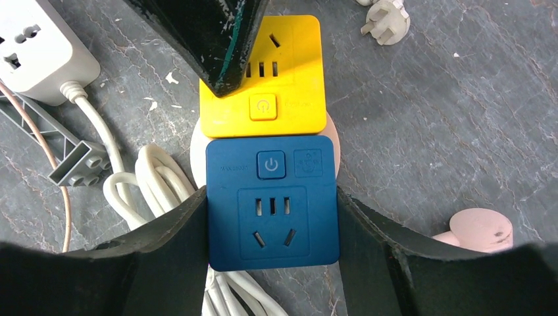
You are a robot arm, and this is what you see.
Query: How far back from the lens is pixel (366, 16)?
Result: 21.9 cm
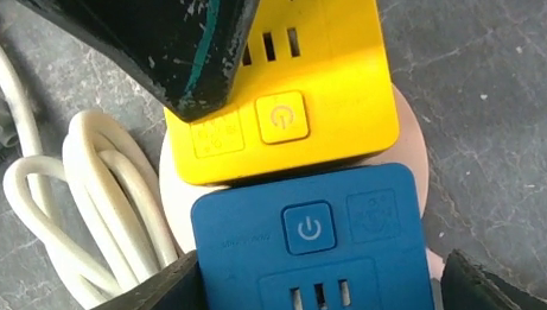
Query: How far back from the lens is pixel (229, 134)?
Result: 13.4 cm
